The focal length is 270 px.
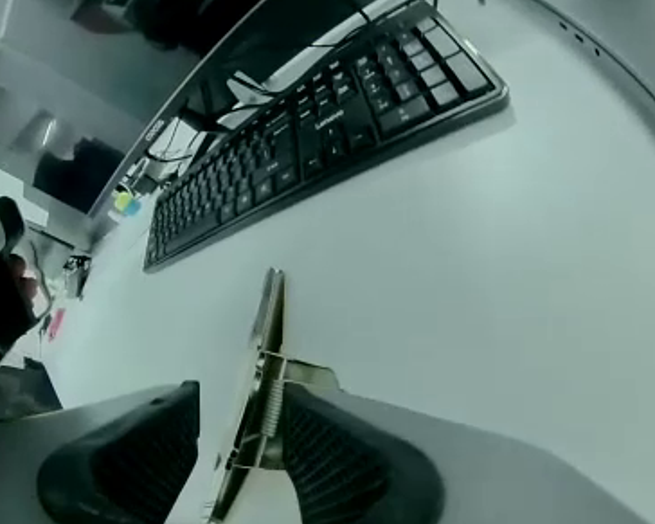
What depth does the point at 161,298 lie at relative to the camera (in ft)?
1.013

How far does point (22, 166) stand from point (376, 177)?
57.9 cm

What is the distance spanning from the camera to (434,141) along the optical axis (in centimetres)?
16.8

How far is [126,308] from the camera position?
37.6cm

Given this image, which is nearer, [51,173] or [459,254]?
[459,254]

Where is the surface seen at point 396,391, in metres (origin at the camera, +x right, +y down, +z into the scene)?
(0.036, 0.062, 0.130)

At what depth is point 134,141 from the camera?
0.294 meters

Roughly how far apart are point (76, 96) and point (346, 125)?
0.342 meters

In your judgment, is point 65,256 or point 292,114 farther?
point 65,256

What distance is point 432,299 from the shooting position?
13.8 centimetres

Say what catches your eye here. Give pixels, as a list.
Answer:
- plate [261, 330]

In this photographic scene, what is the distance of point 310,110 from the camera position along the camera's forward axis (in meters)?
0.222

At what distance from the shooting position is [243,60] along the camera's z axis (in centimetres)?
33.0

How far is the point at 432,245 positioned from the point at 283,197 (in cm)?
12.0

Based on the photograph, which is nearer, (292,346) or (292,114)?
(292,346)

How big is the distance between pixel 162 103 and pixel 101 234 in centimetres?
91.8

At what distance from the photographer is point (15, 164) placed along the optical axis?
258mm

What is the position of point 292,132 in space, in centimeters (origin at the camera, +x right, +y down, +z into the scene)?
(-2.6, -11.4, 22.6)
